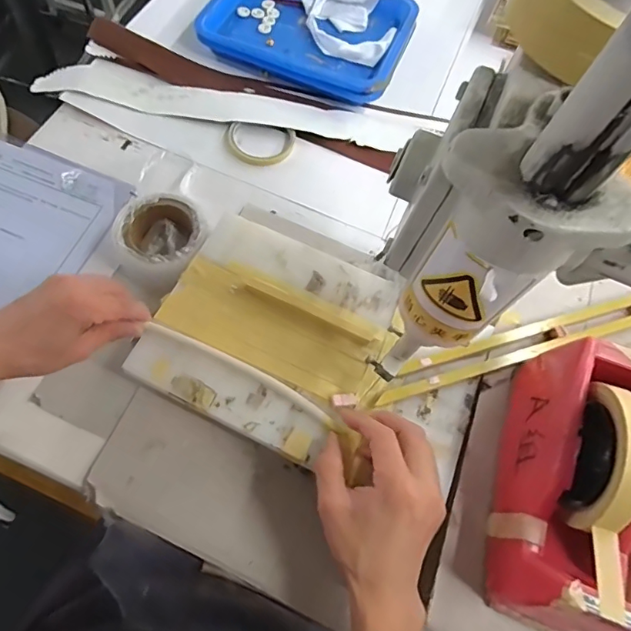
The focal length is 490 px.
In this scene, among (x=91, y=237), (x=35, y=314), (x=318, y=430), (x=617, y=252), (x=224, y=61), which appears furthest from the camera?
(x=224, y=61)

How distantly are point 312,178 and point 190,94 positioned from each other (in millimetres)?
210

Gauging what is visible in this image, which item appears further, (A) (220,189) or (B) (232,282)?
(A) (220,189)

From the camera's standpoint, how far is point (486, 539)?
419mm

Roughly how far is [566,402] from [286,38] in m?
0.598

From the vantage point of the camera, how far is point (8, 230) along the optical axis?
523 millimetres

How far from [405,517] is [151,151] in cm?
50.3

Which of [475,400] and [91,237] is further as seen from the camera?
[91,237]

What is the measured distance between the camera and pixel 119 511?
0.435m

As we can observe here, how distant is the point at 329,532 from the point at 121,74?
0.613m

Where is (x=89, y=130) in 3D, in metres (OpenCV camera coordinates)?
(-0.293, -0.240, 0.591)

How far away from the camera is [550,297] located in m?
0.524

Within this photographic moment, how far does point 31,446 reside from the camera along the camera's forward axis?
0.440 metres

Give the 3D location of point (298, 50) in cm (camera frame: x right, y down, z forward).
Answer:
(-2.6, -38.2, 68.1)

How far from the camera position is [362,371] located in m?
0.462

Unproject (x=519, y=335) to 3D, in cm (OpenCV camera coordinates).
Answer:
(19.3, 1.7, 50.2)

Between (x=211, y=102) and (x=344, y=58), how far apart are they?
0.651 feet

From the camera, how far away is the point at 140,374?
0.430m

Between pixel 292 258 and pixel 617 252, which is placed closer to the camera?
pixel 617 252

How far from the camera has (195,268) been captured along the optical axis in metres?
0.475

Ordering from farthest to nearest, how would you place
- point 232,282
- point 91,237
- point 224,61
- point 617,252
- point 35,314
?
point 224,61
point 91,237
point 232,282
point 35,314
point 617,252

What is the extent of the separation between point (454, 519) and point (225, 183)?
432 millimetres

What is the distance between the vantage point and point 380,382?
45.6 centimetres
